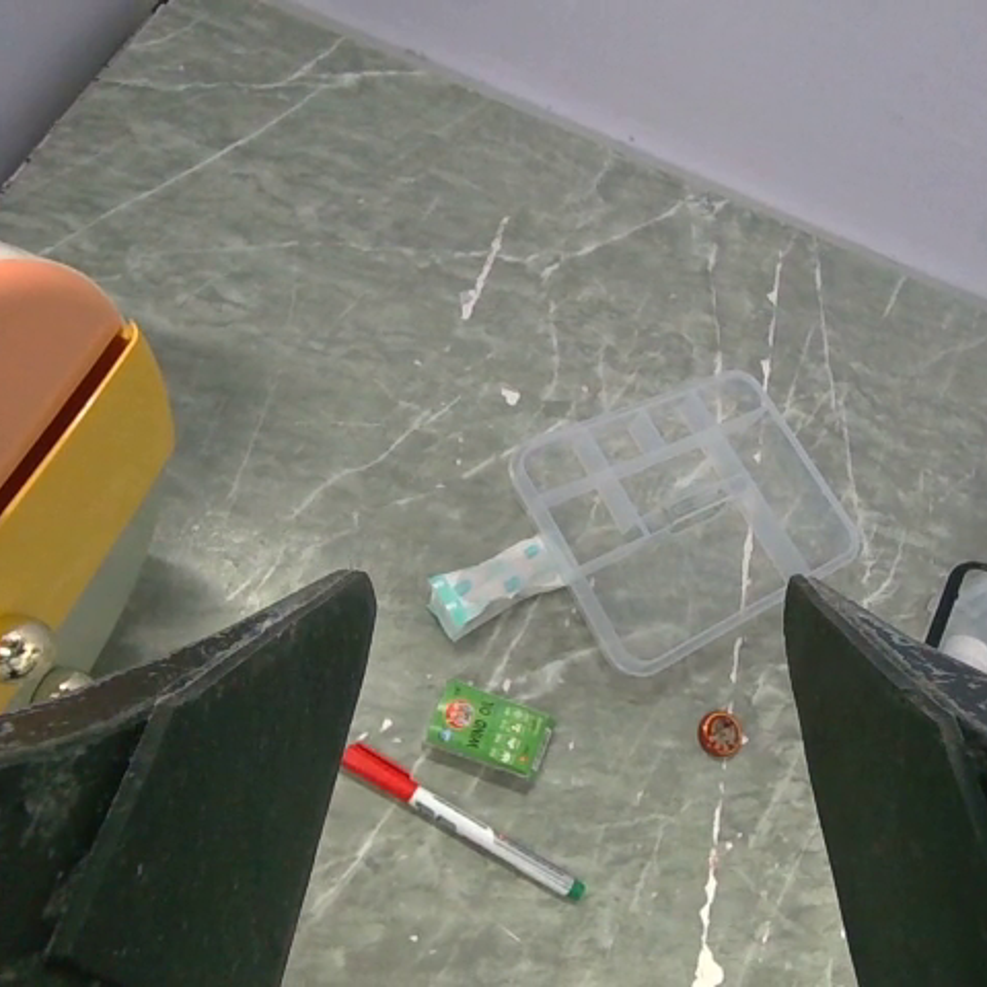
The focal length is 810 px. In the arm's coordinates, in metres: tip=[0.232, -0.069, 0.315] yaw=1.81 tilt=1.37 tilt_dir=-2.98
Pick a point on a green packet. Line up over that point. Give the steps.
Green packet: at (484, 728)
Where the gripper would land: (406, 801)
Gap right in the image ≈ 0.034 m
Gap up in the image ≈ 0.036 m
Image right, in the arm's axes = (cos(yaw), sin(yaw)) = (cos(1.81), sin(1.81)) = (-0.237, 0.972)
Image up, in the arm's axes = (-sin(yaw), cos(yaw)) = (-0.972, -0.237)
Move = gap right × image right + gap up × image up = 0.034 × (-0.237, 0.972) + 0.036 × (-0.972, -0.237) = (-0.043, 0.025) m
New position = tip + move = (0.232, -0.069) + (-0.043, 0.025) = (0.189, -0.044) m
Length of the move = √((-0.043)² + 0.025²) = 0.050 m
Lined up before the move (within 0.02 m)? 0.050 ≥ 0.02, so no
